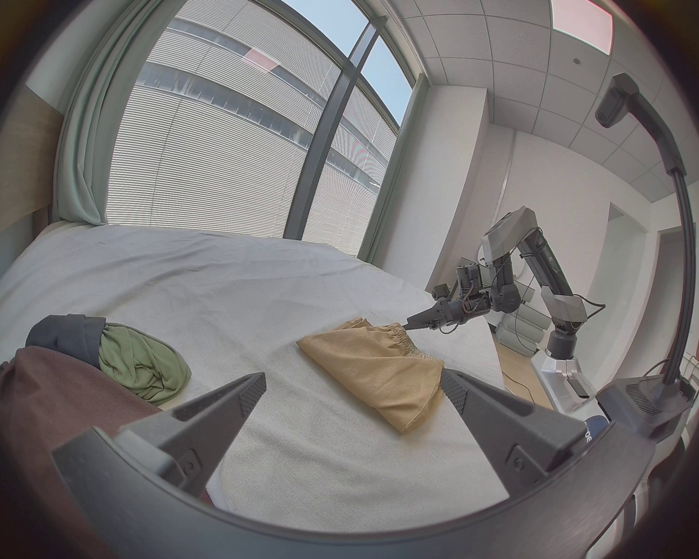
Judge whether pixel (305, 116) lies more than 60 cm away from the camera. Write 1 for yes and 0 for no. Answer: 1
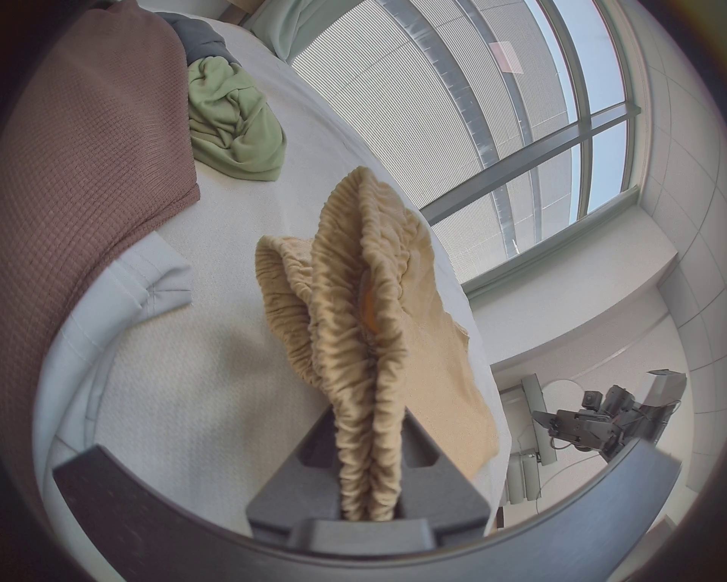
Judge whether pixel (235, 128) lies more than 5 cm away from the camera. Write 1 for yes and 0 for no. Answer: 1
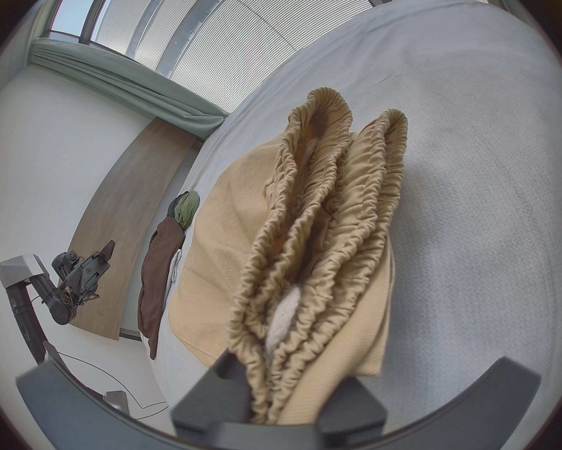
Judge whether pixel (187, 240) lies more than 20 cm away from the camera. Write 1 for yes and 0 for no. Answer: 1
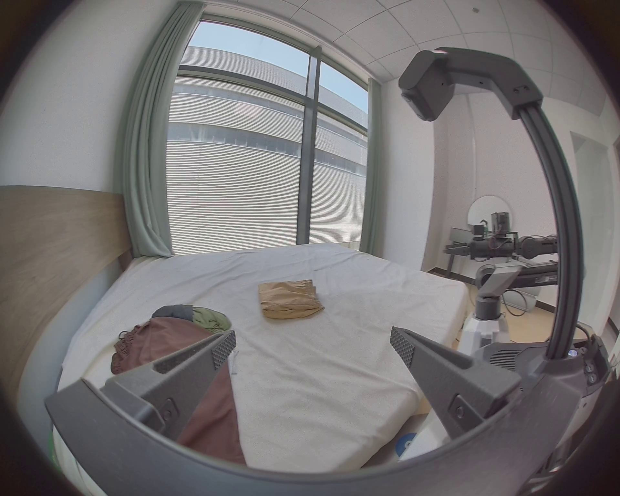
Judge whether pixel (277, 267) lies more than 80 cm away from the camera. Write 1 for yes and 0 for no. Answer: 1
